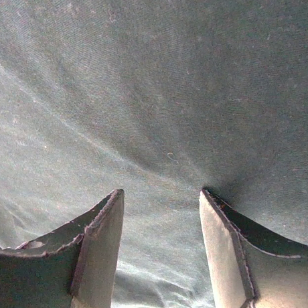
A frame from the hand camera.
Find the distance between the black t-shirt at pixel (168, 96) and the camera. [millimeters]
around 114 mm

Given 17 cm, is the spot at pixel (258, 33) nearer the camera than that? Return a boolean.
true

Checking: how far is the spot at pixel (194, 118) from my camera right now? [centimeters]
around 11.6 cm

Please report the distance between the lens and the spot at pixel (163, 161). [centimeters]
around 14.2 cm

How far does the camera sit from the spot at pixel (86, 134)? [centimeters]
around 15.8 cm

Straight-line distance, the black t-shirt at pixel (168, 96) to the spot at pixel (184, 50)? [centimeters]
around 2.2 cm

